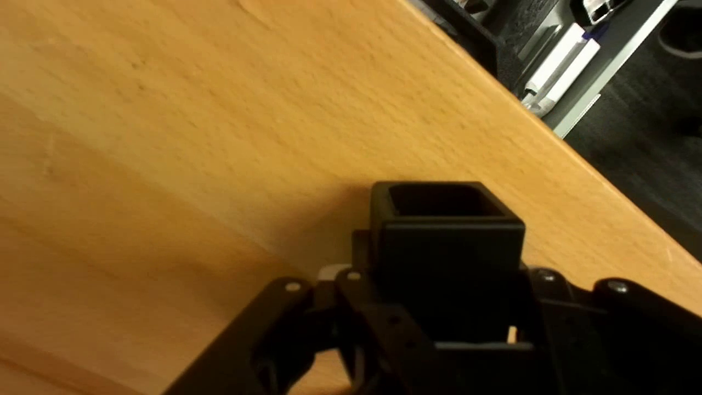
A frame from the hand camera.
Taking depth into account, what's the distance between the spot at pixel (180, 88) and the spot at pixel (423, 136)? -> 9.8 centimetres
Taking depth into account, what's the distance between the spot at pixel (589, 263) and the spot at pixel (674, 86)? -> 137.8 centimetres
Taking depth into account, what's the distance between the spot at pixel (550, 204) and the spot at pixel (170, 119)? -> 16.9 centimetres
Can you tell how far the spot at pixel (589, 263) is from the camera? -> 20.1 centimetres
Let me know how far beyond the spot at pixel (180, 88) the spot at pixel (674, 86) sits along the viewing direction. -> 106.5 centimetres
